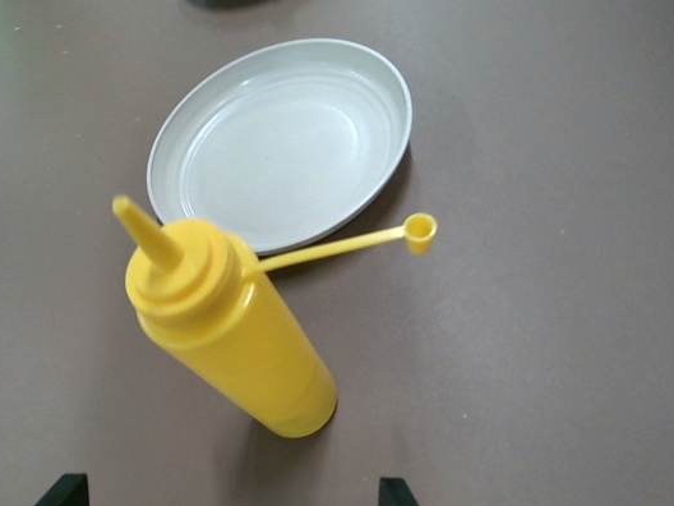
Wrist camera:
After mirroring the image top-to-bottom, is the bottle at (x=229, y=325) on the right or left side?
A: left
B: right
A
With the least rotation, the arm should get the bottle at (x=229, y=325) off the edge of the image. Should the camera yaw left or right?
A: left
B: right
B
